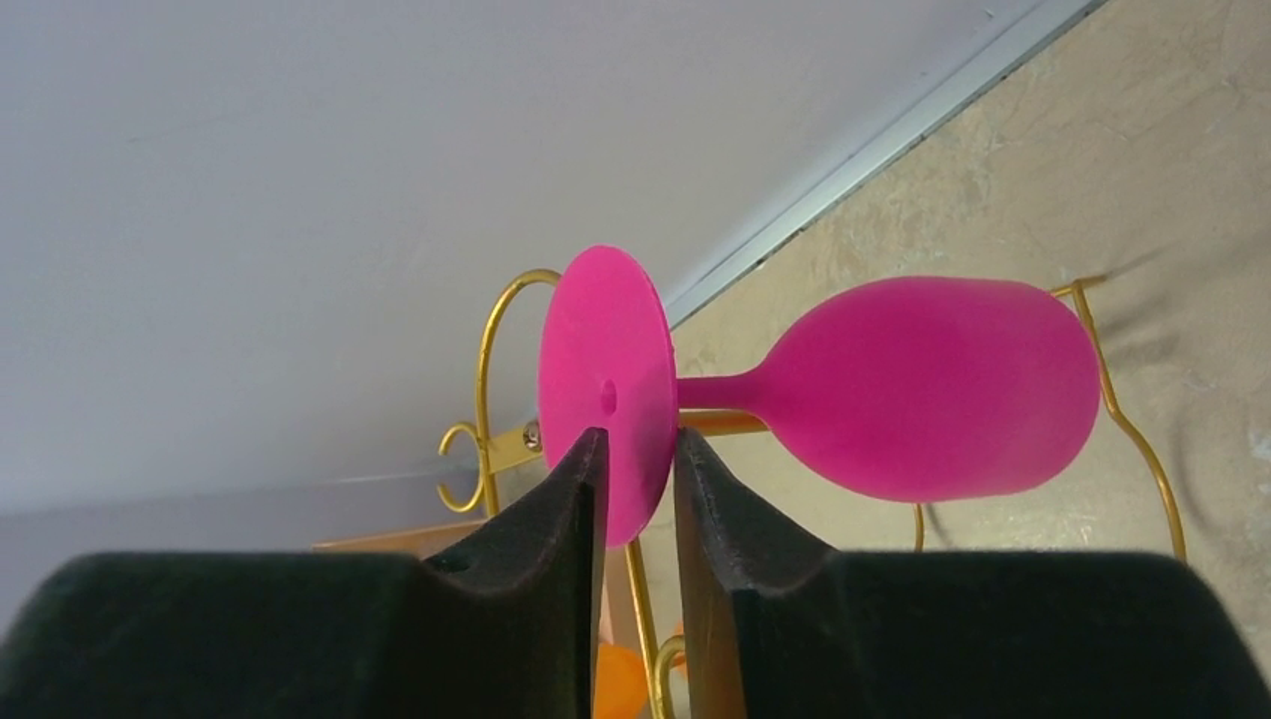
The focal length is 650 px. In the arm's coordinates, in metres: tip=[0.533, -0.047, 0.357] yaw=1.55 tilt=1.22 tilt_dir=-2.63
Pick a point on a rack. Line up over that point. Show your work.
Rack: at (507, 445)
Where the gripper would land: (644, 436)
Offset right in the image ≈ -0.082 m
Offset up in the image ≈ -0.008 m
Image right, in the arm's axes = (cos(yaw), sin(yaw)) = (cos(1.55), sin(1.55)) = (0.021, 1.000)
Image up, in the arm's axes = (-sin(yaw), cos(yaw)) = (-1.000, 0.021)
Move = offset right · image right + offset up · image up = -0.082 · (0.021, 1.000) + (-0.008) · (-1.000, 0.021) = (0.006, -0.082) m
Target = tip + move = (0.533, -0.047) + (0.006, -0.082) = (0.539, -0.129) m
Distance to move = √(0.006² + (-0.082)²) = 0.082 m
Lined up already (within 0.02 m)? 0.082 ≥ 0.02, so no
